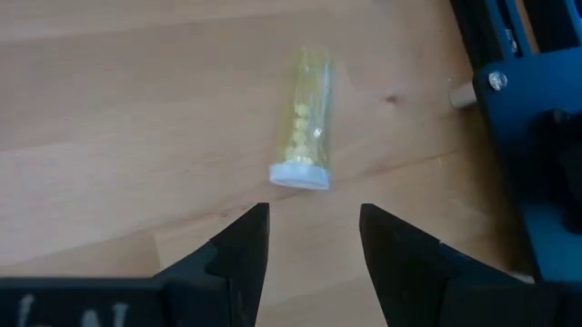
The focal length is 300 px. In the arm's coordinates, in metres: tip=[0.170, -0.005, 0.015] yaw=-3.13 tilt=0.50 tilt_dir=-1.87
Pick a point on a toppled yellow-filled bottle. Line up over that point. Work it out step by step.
Toppled yellow-filled bottle: pixel (305, 120)
Going straight down, the gripper lands at: (300, 207)
Gap right in the picture ≈ 0.002 m
Gap up in the picture ≈ 0.043 m
Picture right, in the arm's axes = (cos(yaw), sin(yaw)) = (cos(-3.13), sin(-3.13)) = (-1.000, -0.012)
Picture up, in the arm's axes = (-sin(yaw), cos(yaw)) = (0.012, -1.000)
Move = gap right × picture right + gap up × picture up = 0.002 × (-1.000, -0.012) + 0.043 × (0.012, -1.000) = (-0.001, -0.043) m
Goal = tip + move = (0.170, -0.005) + (-0.001, -0.043) = (0.169, -0.048) m
Length of the move = √((-0.001)² + (-0.043)²) = 0.043 m
Lined up already (within 0.02 m)? 0.043 ≥ 0.02, so no
